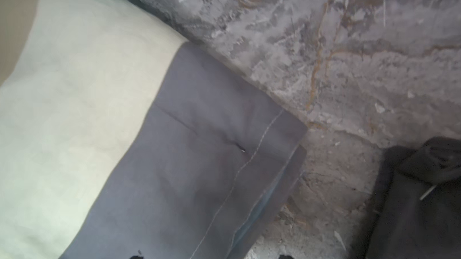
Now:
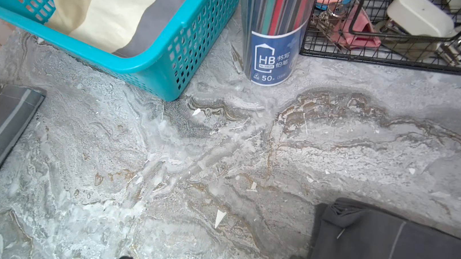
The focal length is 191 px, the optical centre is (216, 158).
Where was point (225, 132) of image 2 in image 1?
[239, 32]
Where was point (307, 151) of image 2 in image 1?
[380, 60]
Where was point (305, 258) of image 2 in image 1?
[360, 223]
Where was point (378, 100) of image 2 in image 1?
out of view
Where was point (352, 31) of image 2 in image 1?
out of view
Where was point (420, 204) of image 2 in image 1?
out of view
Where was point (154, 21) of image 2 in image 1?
out of view
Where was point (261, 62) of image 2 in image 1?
out of view
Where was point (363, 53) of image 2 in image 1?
out of view
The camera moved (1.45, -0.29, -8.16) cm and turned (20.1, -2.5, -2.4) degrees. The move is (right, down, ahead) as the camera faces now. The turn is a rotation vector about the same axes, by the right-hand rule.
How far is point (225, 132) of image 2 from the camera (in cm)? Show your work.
In image 1: (239, 32)
Lens distortion: small, but non-square pixels can throw off triangulation
Depth by eye: about 24.7 cm
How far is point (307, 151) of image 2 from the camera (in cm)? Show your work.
In image 1: (380, 60)
Lens distortion: small, but non-square pixels can throw off triangulation
Depth by eye: about 21.8 cm
